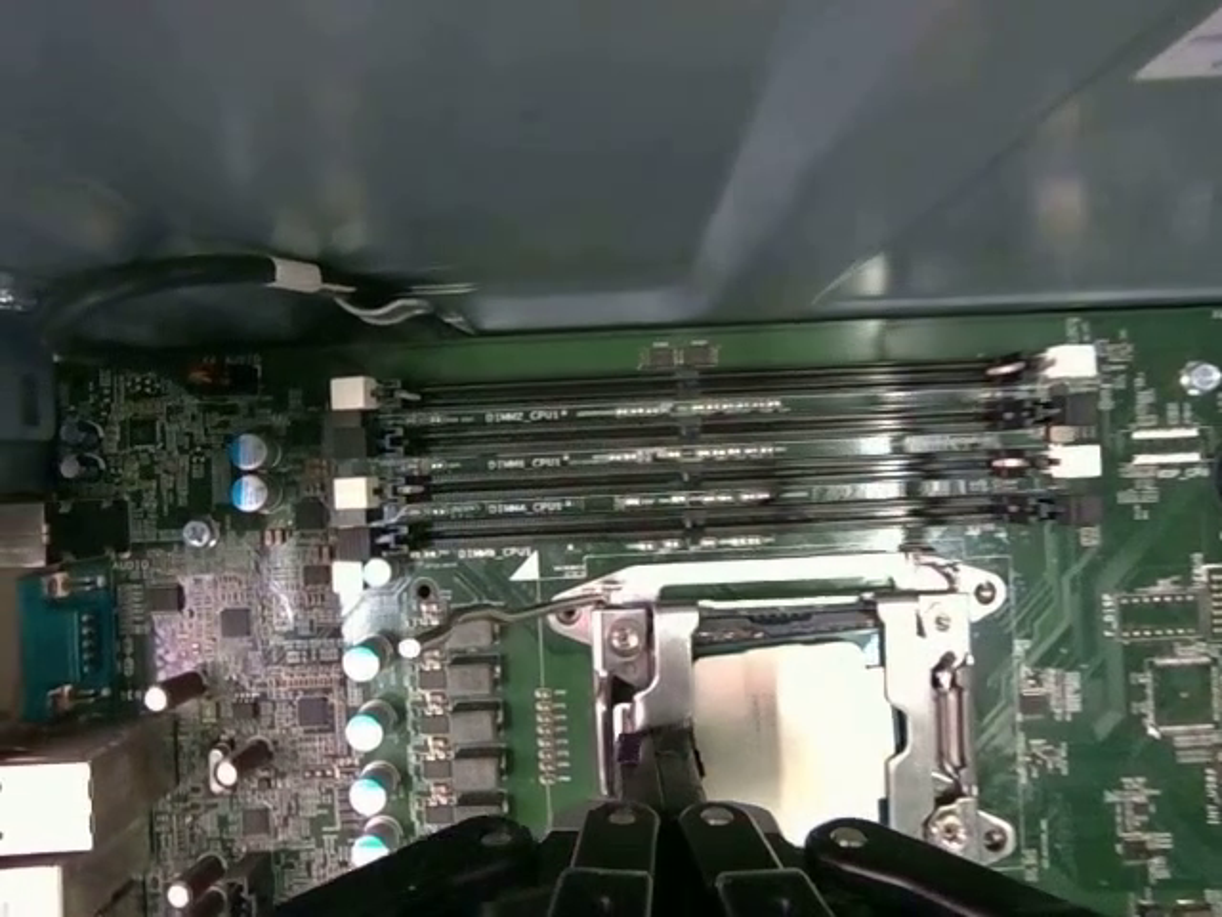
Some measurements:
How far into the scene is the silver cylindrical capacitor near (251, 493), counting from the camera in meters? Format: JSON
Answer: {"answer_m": 0.163}
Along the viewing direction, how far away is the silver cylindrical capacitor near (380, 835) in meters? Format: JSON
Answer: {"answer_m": 0.167}
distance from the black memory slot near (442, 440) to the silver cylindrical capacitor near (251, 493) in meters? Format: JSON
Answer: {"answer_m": 0.042}
